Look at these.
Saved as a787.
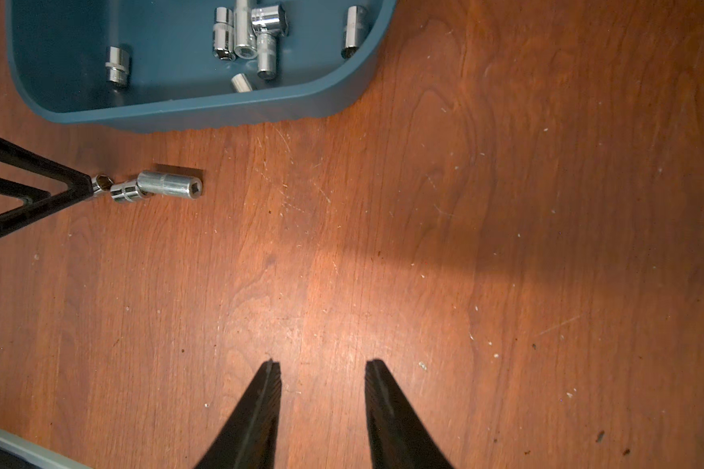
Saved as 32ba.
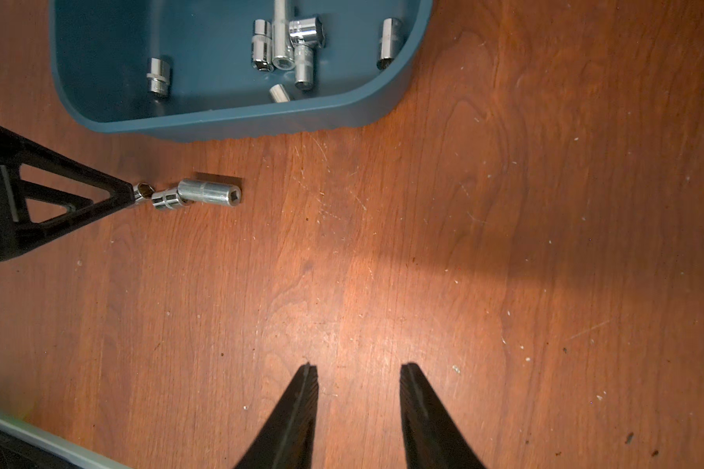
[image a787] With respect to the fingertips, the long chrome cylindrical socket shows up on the left side of the frame.
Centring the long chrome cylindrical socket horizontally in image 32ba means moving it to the right.
